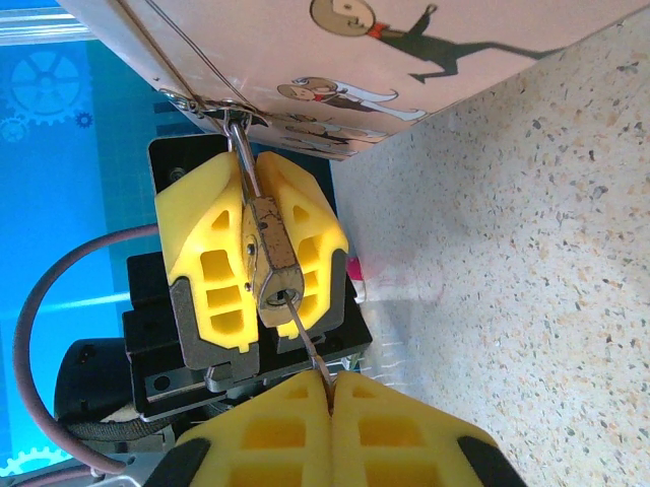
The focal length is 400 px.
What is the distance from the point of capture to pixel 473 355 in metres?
0.230

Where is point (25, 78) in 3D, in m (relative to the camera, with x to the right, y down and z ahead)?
(-0.541, -0.304, 0.708)

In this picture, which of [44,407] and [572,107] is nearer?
[572,107]

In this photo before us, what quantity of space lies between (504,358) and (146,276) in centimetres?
17.3

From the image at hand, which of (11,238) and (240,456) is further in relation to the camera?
(11,238)

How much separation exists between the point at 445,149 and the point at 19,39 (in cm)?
83.6

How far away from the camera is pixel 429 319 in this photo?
0.296 metres

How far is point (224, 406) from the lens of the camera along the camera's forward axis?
7.84 inches

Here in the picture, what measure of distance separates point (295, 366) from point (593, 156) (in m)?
0.130

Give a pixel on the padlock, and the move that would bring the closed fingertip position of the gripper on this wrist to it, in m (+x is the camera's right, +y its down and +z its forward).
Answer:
[269, 254], offset (-0.016, -0.033, 0.007)

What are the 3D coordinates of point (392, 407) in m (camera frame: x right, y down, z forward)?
(0.012, 0.030, 0.073)

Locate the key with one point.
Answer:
(305,337)

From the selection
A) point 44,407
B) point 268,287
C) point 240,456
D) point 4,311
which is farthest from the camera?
point 4,311

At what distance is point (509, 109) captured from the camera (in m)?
0.165

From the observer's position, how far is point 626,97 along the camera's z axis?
11.1 cm

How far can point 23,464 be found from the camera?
0.663 m

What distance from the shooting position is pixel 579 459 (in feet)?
0.492

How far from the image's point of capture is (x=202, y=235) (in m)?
0.112

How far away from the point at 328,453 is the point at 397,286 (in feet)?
1.036

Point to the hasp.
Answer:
(218, 105)
